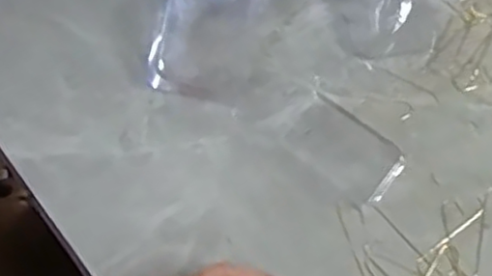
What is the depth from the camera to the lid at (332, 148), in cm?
42.6
